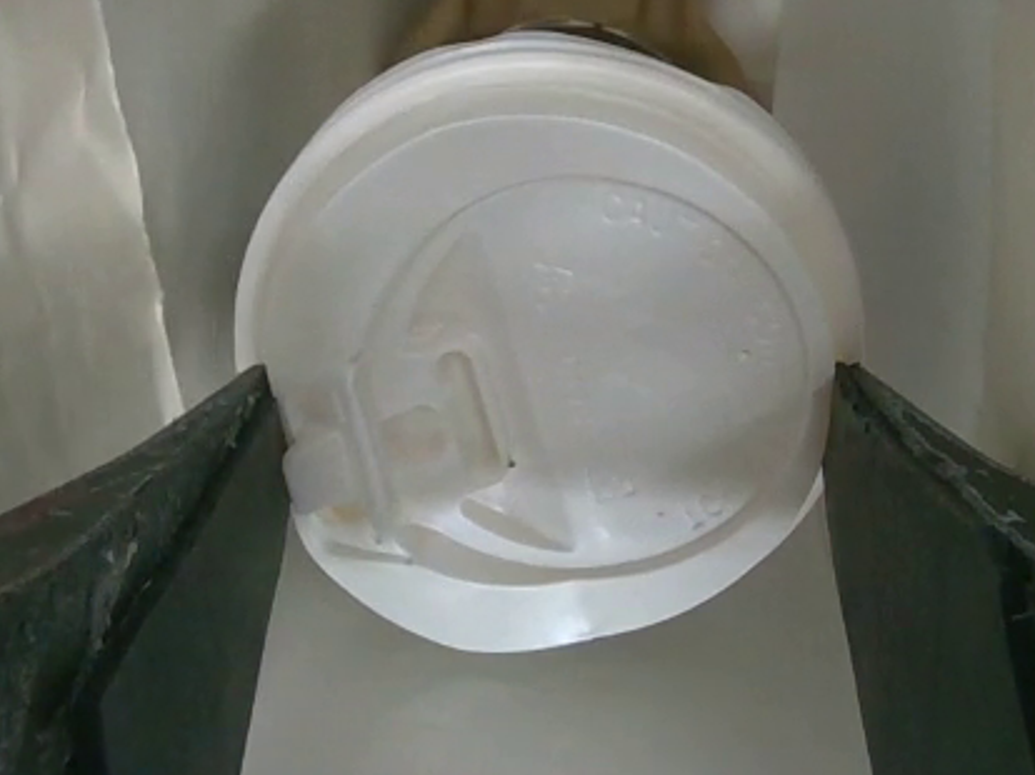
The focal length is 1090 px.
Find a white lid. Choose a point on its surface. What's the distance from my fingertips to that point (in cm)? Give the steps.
Where the fingertips would meet: at (564, 384), depth ≈ 14.9 cm
White lid: at (551, 271), depth ≈ 13.7 cm
Ahead = object depth - fingertip depth = 13.7 - 14.9 = -1.2 cm
Right of the fingertips ≈ -0.1 cm
Down from the fingertips ≈ -1.6 cm
Total distance = √(ahead² + right² + down²) = √((-1.2)² + (-0.1)² + (-1.6)²) = 2.0 cm
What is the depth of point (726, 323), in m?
0.139
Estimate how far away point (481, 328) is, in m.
0.139
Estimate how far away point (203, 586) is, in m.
0.103
